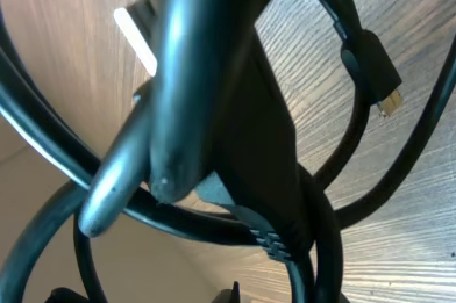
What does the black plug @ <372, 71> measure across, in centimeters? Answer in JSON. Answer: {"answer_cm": 1.3}
